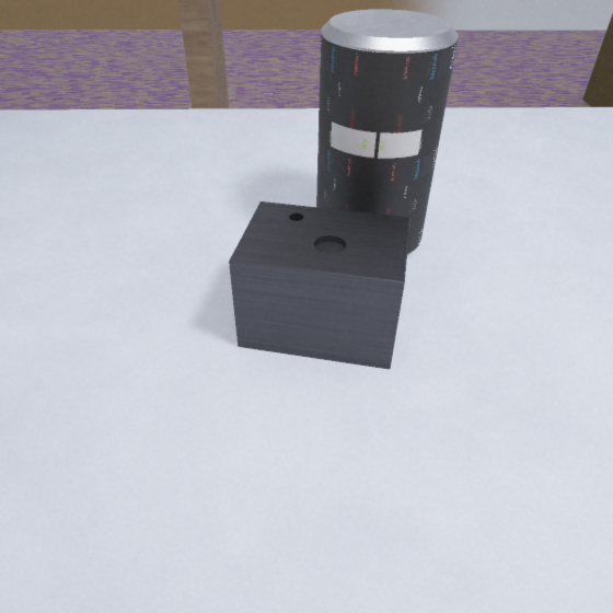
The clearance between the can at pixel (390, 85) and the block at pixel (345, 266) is 2.6 centimeters.
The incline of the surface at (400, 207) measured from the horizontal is 90°.
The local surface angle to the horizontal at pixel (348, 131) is 90°.
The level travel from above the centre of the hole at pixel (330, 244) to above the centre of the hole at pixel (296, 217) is 2.8 centimeters.
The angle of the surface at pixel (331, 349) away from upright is 0°.
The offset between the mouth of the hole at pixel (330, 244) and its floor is 0.3 centimeters.
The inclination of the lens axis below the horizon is 41°.
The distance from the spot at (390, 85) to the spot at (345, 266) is 8.9 centimeters.
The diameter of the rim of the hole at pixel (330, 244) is 1.4 centimeters.
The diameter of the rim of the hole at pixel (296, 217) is 0.7 centimeters.
